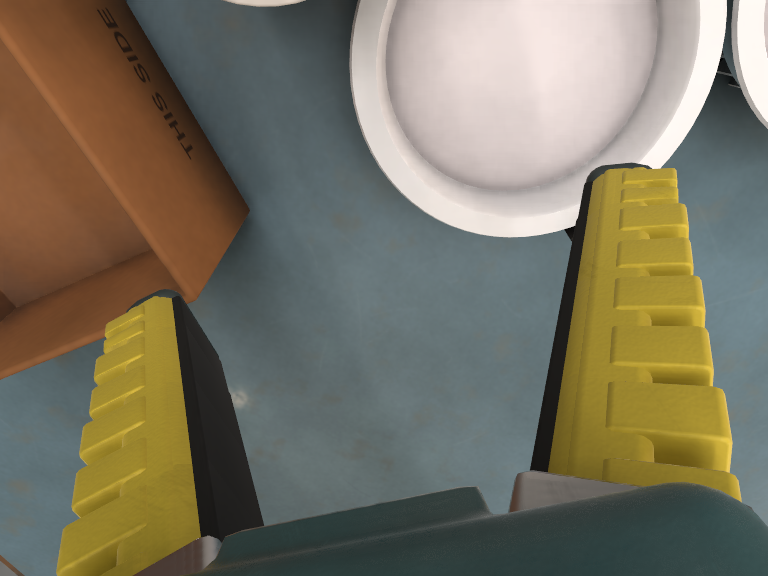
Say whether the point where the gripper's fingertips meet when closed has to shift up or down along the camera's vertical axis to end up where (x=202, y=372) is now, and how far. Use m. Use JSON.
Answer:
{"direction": "down", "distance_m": 0.022}

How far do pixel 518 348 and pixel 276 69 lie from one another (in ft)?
0.74

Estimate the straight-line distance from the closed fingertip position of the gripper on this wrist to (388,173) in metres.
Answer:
0.10

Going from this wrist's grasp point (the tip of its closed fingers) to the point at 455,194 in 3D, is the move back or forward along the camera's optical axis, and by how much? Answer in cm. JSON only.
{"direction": "forward", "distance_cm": 9.7}

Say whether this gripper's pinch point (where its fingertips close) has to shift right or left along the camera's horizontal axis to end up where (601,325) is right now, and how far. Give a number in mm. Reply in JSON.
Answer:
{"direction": "right", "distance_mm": 34}

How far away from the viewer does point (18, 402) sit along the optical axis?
0.37 m

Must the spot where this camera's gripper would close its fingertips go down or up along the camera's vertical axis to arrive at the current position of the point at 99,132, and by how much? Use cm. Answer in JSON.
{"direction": "up", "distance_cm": 5.3}

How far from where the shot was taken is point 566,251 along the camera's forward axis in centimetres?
31.1

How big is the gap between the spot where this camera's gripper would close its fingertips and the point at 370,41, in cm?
10.8

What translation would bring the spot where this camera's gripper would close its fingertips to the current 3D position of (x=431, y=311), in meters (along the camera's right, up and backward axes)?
(0.031, -0.018, -0.191)

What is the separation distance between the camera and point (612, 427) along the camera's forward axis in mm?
64

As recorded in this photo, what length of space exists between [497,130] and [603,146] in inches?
2.03

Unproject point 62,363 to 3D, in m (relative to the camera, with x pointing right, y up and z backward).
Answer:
(-0.218, -0.051, -0.350)

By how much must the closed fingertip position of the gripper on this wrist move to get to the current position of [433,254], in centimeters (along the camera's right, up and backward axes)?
(3.0, 1.7, -17.1)

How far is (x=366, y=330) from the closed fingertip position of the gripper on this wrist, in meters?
0.20

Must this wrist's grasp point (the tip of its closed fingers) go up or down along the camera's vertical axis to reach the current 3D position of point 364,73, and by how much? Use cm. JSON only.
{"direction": "up", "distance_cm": 8.1}

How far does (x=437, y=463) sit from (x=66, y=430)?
0.914ft

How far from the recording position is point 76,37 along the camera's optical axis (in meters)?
0.20

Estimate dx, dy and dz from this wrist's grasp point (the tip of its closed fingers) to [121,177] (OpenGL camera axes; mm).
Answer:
(-97, 38, -50)

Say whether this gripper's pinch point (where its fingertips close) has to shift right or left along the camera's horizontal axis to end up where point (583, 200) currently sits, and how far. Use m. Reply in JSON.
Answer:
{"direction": "right", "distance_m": 0.045}
